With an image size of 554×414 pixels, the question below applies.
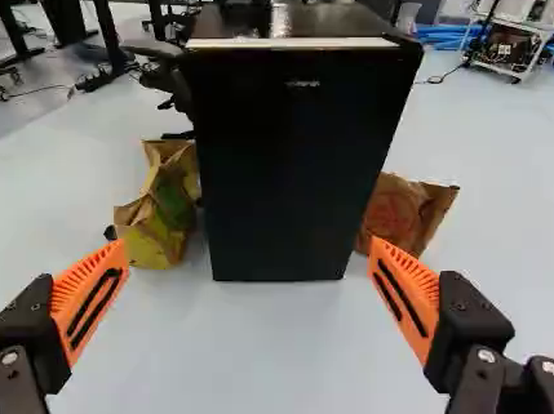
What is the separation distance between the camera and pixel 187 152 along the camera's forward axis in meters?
1.181

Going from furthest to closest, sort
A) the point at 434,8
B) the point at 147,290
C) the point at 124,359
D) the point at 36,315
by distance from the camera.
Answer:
the point at 434,8
the point at 147,290
the point at 124,359
the point at 36,315

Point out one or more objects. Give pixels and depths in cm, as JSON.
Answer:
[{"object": "small black fridge", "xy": [297, 159], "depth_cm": 74.3}]

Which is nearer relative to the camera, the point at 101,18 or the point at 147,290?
the point at 147,290

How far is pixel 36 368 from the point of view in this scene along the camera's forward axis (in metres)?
0.105

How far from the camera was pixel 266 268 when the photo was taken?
106.5cm

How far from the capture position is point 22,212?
1250 mm

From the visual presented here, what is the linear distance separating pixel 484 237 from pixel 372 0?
8.945ft

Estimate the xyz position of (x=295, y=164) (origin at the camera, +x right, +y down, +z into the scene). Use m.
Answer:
(0.042, -0.105, 0.754)

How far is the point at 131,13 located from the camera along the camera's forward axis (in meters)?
3.671

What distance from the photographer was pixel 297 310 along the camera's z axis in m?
1.056

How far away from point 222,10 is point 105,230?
94.5 cm

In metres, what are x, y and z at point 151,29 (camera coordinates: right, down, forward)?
(-1.400, -1.997, 3.158)

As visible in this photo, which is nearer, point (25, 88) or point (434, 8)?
point (25, 88)

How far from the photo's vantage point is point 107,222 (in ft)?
4.100

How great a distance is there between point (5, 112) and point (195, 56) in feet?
7.034

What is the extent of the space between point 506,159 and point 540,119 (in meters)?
0.654

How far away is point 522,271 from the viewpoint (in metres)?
1.234
